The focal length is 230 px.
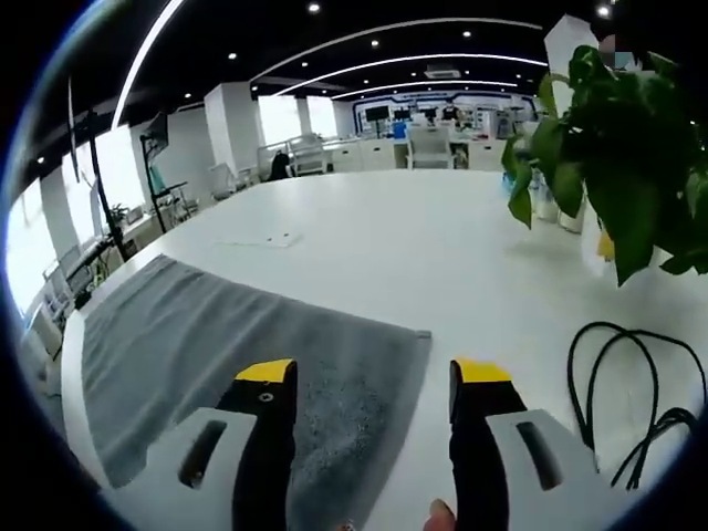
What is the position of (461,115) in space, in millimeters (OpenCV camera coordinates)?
(2367, -3541, 4658)

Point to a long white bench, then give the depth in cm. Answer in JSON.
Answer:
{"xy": [365, 256], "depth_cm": 31.6}

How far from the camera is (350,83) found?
17.456 ft

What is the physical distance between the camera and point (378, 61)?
389.7 centimetres

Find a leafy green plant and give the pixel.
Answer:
(620, 143)

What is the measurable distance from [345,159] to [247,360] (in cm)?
276.5

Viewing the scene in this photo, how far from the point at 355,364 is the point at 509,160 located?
0.354 m

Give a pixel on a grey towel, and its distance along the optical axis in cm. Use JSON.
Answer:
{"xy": [222, 354], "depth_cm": 18.8}

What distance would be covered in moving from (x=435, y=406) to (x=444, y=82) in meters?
7.158

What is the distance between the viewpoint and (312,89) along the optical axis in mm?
5122

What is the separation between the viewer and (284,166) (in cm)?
259.8

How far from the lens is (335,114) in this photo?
5.618 m

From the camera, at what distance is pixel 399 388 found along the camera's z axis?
14.9 centimetres

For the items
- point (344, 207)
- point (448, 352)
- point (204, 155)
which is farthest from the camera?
point (204, 155)

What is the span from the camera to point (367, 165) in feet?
8.388

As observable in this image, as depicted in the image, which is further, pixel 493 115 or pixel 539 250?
pixel 493 115

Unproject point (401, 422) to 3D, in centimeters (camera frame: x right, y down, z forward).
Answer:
(2.3, 10.8, 12.6)

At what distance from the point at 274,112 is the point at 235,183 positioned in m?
3.064

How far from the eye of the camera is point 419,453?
104 millimetres

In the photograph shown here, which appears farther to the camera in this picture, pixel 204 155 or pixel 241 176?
pixel 204 155
